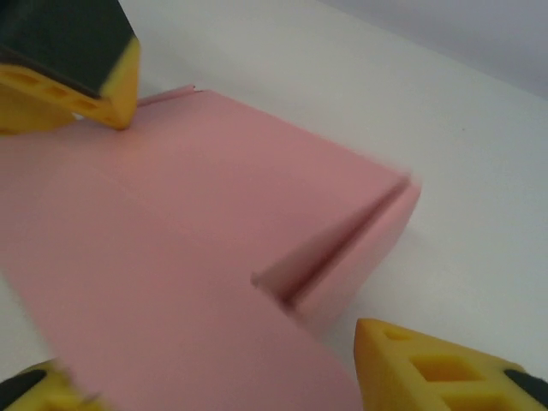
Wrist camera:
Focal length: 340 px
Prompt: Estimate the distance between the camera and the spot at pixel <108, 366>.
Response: 69 mm

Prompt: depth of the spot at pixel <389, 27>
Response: 503 mm

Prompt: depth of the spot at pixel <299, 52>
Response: 371 mm

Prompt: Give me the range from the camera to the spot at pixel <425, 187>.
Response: 249 mm

